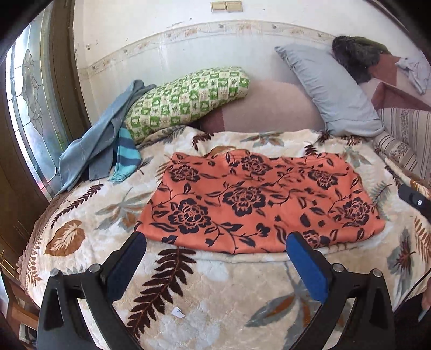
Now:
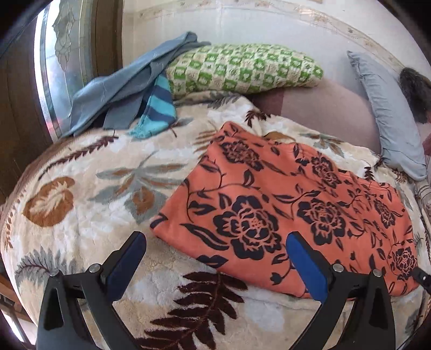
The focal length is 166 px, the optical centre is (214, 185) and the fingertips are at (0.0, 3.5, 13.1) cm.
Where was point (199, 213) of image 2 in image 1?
[159, 216]
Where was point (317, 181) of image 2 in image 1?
[246, 174]
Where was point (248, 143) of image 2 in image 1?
[190, 164]
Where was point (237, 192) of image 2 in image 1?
[180, 198]
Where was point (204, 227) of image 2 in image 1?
[163, 222]
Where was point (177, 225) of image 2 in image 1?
[148, 225]
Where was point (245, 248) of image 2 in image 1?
[187, 228]
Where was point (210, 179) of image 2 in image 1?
[164, 196]
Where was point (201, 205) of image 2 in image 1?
[160, 212]
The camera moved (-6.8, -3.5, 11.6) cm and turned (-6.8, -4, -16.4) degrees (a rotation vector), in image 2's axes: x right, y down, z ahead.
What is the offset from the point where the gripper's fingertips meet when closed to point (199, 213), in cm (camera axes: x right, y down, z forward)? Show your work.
Same point in image 1: (159, 216)
Lens distortion: small
With the camera's turn undone = (159, 216) rotated by (6.8, 4, 16.4) degrees = (168, 181)
Shift in y = 181 - 213 = -32 px
Pixels from centre = 181 - 185 = -4 px
Depth = (focal length · move down - pixels from centre · move ahead) / shift = (166 · (-3.5) - (-4) · 11.6) / (-32) = (-581 - (-46.4)) / (-32) = -534.6 / (-32) = 16.7 cm
Right of the camera = (x - centre x) · depth / focal length = (199 - 214) · 16.7 / 166 = -1.5 cm
Down from the camera = (y - centre y) · depth / focal length = (213 - 185) · 16.7 / 166 = 2.8 cm
From the fingertips = (right, down, depth) - fingertips = (-1.5, 2.8, 16.7) - (0.0, 3.5, 13.1) = (-1.5, -0.7, 3.6) cm
If I closed now, would that point be between the fingertips? no
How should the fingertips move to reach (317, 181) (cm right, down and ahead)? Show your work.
Same point in image 1: (246, 174)
Lens distortion: too large to triangulate
Depth by eye ≈ 24.3 cm
Right of the camera ≈ 17.5 cm
Down from the camera ≈ -0.6 cm
From the fingertips = (right, down, depth) - fingertips = (17.5, -0.6, 24.3) - (0.0, 3.5, 13.1) = (17.5, -4.1, 11.2) cm
If I closed now, would that point be between the fingertips? no
